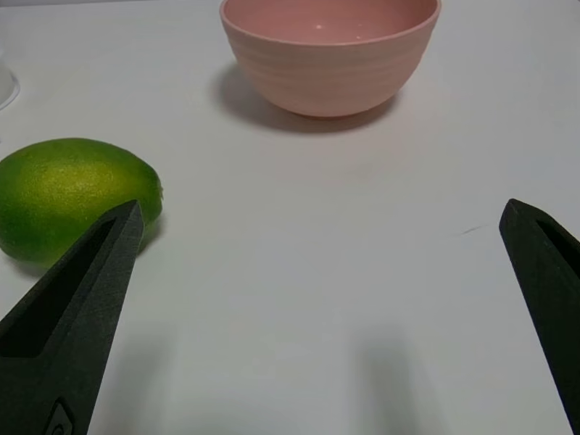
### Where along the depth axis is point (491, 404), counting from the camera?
The camera sees point (491, 404) at a depth of 18.9 centimeters.

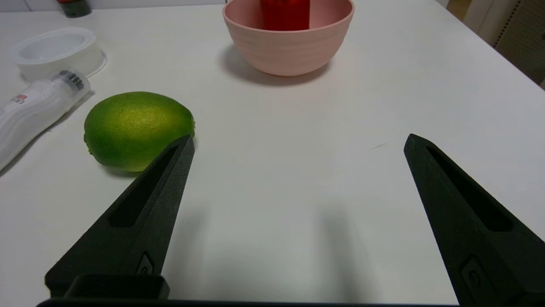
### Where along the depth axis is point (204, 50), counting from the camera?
The camera sees point (204, 50) at a depth of 41.6 centimeters.

